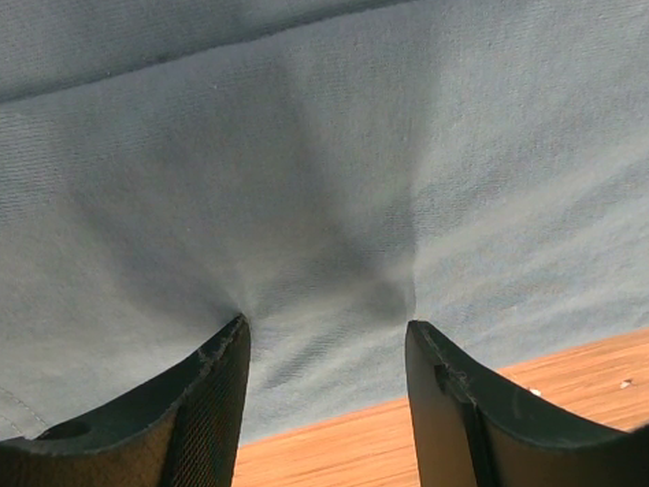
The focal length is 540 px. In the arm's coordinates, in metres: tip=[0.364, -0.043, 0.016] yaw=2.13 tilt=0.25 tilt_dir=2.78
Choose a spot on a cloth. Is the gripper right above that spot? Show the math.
Cloth: at (500, 136)
Going straight down, the gripper lands at: (326, 312)
Offset right in the image ≈ 0.041 m
Offset up in the image ≈ 0.054 m
Image right, in the arm's axes = (cos(yaw), sin(yaw)) = (cos(2.13), sin(2.13)) = (-0.531, 0.848)
Image up, in the arm's axes = (-sin(yaw), cos(yaw)) = (-0.848, -0.531)
Move = offset right * image right + offset up * image up = 0.041 * (-0.531, 0.848) + 0.054 * (-0.848, -0.531) = (-0.068, 0.006) m
Target = tip + move = (0.364, -0.043) + (-0.068, 0.006) = (0.296, -0.037) m
Length of the move = sqrt((-0.068)^2 + 0.006^2) = 0.068 m
Lined up (within 0.02 m)? 0.068 >= 0.02, so no
